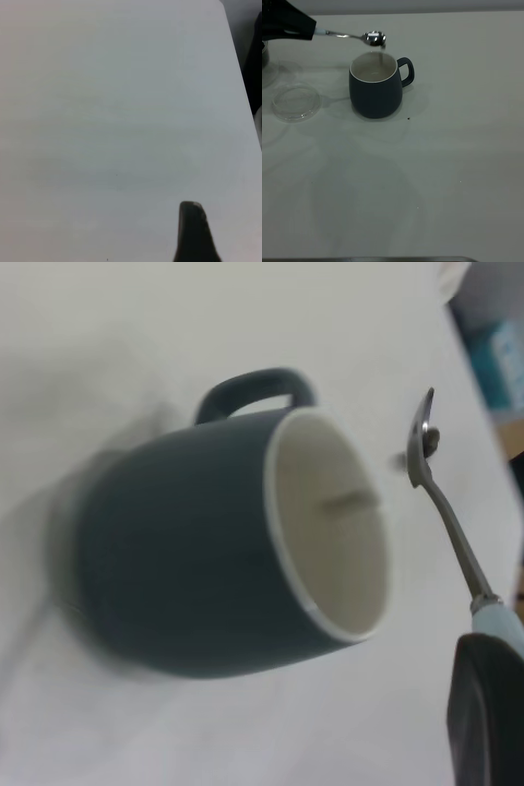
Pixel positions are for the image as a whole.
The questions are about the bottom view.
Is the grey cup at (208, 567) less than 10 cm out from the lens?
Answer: nope
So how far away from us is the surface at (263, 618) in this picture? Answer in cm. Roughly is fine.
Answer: approximately 21 cm
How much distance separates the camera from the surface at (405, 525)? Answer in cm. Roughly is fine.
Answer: approximately 53 cm
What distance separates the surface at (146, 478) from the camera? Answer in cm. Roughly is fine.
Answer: approximately 22 cm
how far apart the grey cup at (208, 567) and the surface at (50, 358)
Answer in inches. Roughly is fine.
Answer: approximately 5 in
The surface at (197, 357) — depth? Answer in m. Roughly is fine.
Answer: approximately 0.35 m
